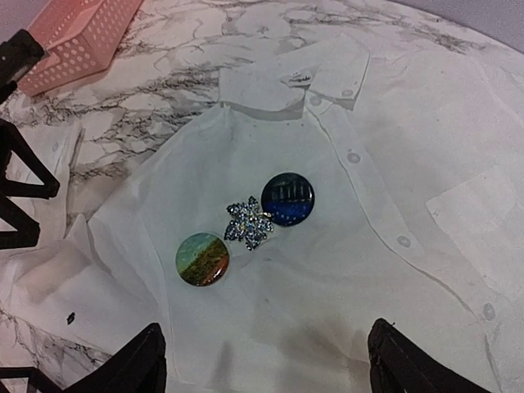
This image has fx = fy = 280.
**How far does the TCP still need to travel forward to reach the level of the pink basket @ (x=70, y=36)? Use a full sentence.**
The along-axis distance from the fingertips to the pink basket works out to 25.6 centimetres.

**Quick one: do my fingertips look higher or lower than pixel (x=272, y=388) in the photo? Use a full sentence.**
The fingertips are higher in the photo.

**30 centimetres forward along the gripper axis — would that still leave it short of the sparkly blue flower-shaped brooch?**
No

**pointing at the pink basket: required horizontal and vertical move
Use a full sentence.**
In its own frame, the gripper should go toward the pink basket by 24.6 centimetres to the left and 16.3 centimetres up.

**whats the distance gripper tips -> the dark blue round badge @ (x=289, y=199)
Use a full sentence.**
The dark blue round badge @ (x=289, y=199) lies roughly 14.4 centimetres from the fingertips.

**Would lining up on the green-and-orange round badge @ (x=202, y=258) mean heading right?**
No

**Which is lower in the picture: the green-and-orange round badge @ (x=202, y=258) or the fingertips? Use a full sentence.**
In the picture, the fingertips appear lower than the green-and-orange round badge @ (x=202, y=258).

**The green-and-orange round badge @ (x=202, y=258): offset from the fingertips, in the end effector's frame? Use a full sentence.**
Using the gripper's own axes, the move from the fingertips to the green-and-orange round badge @ (x=202, y=258) is 4.9 centimetres to the left, 4.9 centimetres down and 11.3 centimetres forward.

